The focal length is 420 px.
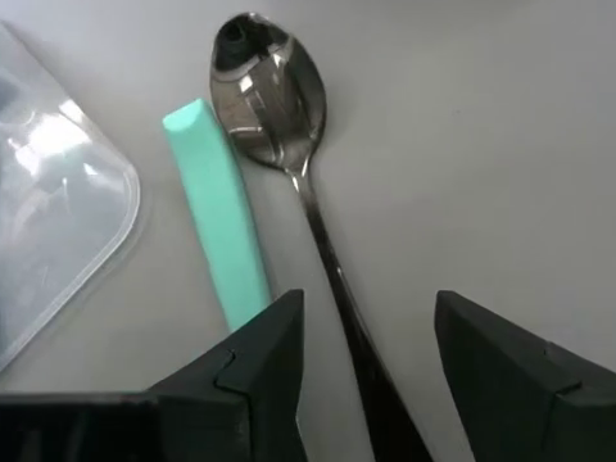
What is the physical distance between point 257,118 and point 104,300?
83mm

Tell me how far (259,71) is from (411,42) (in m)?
0.055

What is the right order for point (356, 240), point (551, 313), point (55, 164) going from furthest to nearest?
point (55, 164) → point (356, 240) → point (551, 313)

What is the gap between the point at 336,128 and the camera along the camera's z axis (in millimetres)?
143

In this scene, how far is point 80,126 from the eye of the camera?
17.6 centimetres

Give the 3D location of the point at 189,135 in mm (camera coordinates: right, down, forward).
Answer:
(-39, -32, 142)

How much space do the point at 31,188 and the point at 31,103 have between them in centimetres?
4.1

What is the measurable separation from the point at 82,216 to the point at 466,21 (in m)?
0.156

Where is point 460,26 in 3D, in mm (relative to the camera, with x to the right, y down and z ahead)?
(52, -71, 140)

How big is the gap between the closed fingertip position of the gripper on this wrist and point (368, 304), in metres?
0.015

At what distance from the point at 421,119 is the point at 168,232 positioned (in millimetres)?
95

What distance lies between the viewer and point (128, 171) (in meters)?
0.162

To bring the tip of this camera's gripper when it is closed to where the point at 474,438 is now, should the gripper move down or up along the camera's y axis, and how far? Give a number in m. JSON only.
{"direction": "down", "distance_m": 0.022}

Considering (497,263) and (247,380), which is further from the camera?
(497,263)

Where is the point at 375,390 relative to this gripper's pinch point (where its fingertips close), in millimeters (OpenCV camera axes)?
(2, 25, 6)

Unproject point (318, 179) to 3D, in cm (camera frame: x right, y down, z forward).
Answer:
(0.4, -1.7, 14.0)

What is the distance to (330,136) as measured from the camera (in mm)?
143

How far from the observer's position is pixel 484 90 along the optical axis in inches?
5.16

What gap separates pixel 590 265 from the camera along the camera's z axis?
0.355ft

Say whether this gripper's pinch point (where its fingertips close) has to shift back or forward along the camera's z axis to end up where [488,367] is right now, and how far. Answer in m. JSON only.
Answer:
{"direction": "back", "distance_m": 0.033}

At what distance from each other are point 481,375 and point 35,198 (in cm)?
17.4

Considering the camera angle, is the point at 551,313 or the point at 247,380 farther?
the point at 551,313

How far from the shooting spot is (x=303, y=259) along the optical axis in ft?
0.436

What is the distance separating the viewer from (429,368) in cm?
11.3

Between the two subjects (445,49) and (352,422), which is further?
(445,49)

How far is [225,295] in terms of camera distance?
0.125m

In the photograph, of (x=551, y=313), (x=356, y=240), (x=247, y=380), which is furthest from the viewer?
(x=356, y=240)
